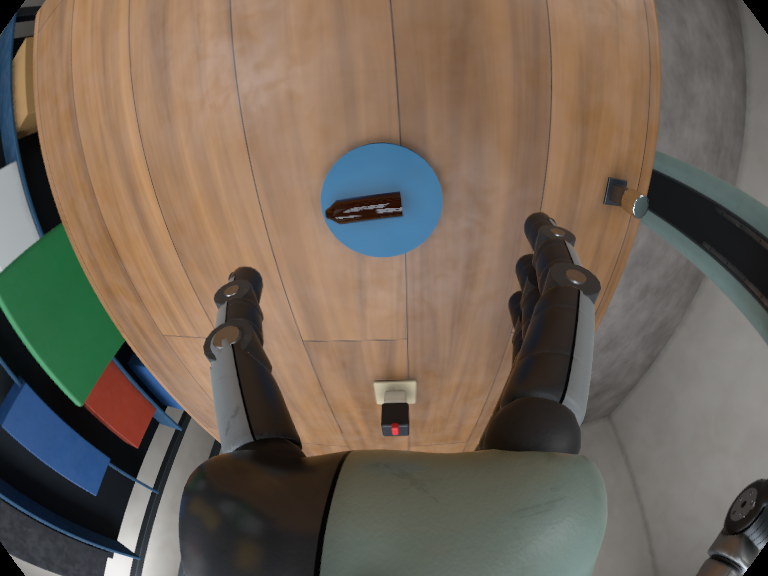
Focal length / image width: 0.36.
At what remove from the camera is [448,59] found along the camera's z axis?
0.549 feet

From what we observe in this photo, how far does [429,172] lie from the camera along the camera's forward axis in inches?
8.69

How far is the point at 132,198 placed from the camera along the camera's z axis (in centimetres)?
23.1

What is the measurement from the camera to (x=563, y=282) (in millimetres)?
67

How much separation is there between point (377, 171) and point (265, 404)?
20.4cm

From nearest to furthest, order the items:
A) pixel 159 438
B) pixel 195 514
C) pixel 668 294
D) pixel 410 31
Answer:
pixel 195 514, pixel 410 31, pixel 668 294, pixel 159 438

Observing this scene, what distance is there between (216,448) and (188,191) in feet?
8.20

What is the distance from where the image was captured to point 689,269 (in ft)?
3.43

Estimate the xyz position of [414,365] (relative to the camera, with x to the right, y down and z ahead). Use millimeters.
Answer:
(43, 110, 382)

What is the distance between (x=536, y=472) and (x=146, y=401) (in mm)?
1923

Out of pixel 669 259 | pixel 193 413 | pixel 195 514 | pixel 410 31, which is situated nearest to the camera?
pixel 195 514

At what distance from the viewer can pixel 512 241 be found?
265 millimetres

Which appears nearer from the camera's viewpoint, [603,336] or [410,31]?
[410,31]

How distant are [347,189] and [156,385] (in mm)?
1840

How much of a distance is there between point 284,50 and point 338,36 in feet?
0.15

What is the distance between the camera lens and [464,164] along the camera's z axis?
222 mm

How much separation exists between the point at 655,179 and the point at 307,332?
0.92m

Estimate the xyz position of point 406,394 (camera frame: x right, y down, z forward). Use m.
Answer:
(0.035, 0.168, 0.413)

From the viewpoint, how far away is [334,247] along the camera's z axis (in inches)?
10.83

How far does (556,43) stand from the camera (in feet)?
0.47

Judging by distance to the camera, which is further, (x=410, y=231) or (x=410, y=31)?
(x=410, y=231)

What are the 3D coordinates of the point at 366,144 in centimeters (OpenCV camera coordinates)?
(-1.5, -12.1, 21.3)

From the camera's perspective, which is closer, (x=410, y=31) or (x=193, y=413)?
(x=410, y=31)
